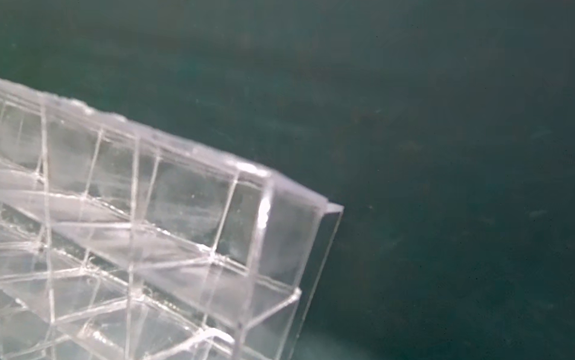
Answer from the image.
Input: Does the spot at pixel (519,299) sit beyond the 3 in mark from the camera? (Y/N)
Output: Y
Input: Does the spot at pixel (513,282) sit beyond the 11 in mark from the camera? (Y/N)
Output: N
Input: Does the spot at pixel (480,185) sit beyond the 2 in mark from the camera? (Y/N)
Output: Y
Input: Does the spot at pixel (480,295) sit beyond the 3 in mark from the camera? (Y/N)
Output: Y
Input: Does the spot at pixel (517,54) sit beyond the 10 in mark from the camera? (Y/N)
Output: N
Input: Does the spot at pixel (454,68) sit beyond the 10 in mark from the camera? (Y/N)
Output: N
